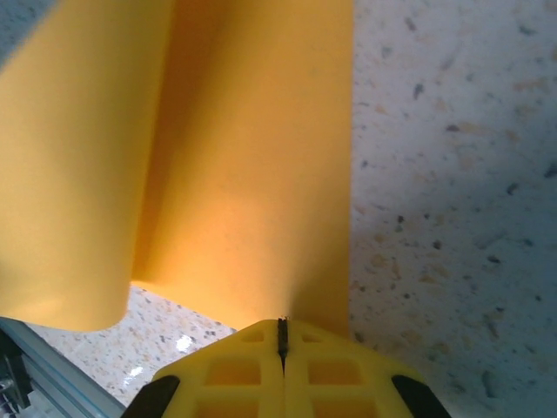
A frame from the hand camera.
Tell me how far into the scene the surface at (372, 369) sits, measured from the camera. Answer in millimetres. Approximately 65 millimetres.
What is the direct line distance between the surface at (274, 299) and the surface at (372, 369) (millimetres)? Approximately 38 millimetres.
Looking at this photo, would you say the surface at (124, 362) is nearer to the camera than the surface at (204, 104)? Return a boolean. False
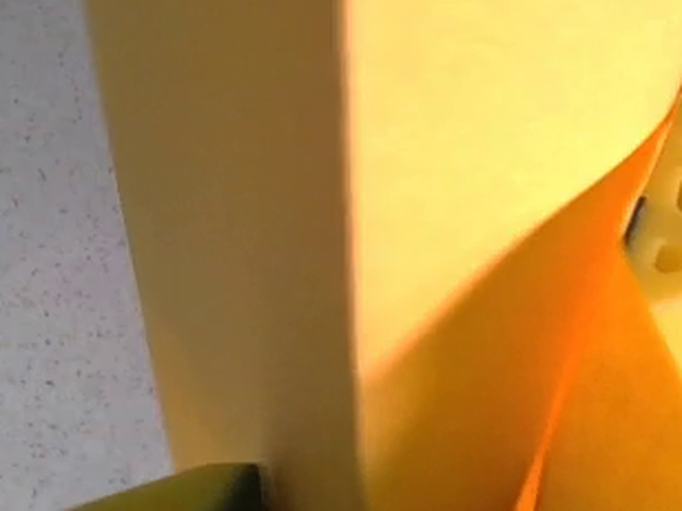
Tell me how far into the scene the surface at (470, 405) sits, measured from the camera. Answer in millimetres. Approximately 79 millimetres.
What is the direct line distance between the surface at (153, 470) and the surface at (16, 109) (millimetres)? Approximately 231 millimetres.
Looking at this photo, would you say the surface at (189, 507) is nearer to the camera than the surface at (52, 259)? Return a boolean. True
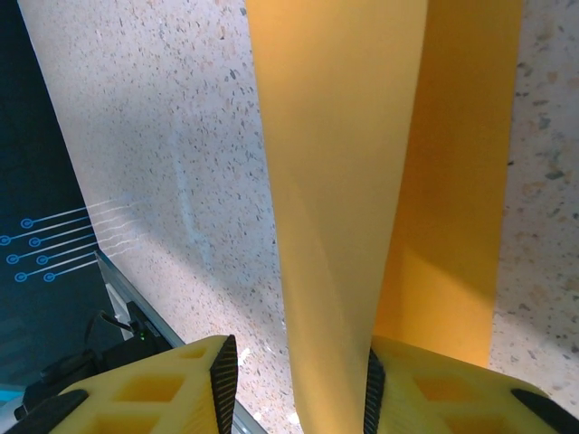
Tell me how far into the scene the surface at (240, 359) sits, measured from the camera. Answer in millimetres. Approximately 266 millimetres.
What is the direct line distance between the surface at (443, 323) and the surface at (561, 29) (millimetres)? Approximately 82 millimetres.
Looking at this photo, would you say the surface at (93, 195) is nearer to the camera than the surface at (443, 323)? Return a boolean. False
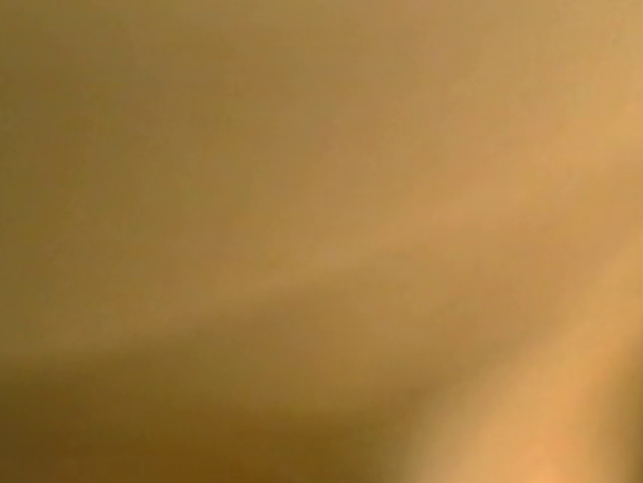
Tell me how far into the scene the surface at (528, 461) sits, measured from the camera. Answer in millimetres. Approximately 93 millimetres.
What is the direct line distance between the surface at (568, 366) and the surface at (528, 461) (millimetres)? Approximately 12 millimetres.
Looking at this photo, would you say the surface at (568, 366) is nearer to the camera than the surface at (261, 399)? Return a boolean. False
